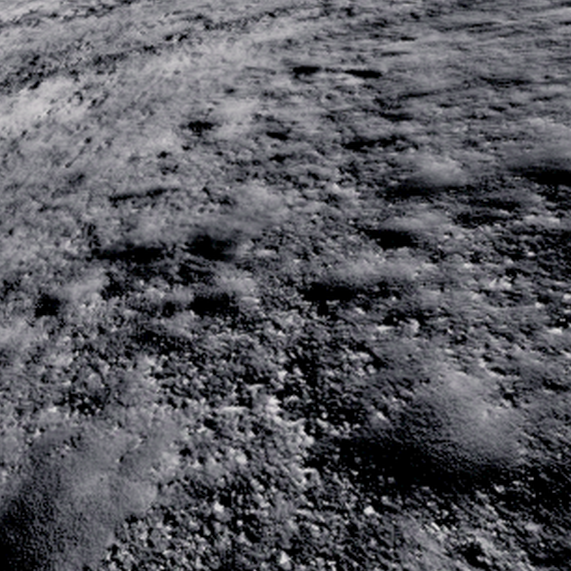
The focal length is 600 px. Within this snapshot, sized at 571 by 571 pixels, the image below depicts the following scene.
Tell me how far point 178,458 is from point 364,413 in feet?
4.35

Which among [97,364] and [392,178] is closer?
[97,364]

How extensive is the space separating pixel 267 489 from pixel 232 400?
996 mm

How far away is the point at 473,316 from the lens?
14.8 feet

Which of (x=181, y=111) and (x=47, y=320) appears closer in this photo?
(x=47, y=320)

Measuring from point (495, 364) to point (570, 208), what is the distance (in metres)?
2.36

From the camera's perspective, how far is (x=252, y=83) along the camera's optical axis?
559 inches

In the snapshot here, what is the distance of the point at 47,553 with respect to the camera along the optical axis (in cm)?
398

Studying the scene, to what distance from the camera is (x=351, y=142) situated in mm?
9088

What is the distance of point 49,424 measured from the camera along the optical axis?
521 cm

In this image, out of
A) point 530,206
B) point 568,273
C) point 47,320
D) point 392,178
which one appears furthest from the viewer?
point 392,178

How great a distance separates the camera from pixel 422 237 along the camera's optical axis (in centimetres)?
588

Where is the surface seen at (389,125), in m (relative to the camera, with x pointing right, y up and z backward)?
(1.67, 2.56, -9.22)

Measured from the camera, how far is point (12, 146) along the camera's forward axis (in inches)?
626

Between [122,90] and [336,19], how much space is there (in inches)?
265

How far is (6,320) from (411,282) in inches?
192

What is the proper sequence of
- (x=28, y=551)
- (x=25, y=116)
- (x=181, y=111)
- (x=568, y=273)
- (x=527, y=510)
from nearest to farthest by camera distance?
(x=527, y=510), (x=28, y=551), (x=568, y=273), (x=181, y=111), (x=25, y=116)

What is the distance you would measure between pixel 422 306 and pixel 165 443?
222 cm

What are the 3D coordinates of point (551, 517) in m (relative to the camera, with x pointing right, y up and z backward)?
(1.33, -1.15, -2.95)

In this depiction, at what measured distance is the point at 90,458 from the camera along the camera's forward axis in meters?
4.64

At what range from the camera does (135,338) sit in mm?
6000

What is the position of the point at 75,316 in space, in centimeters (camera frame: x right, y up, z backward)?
(-227, -30, -690)

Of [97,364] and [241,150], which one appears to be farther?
[241,150]
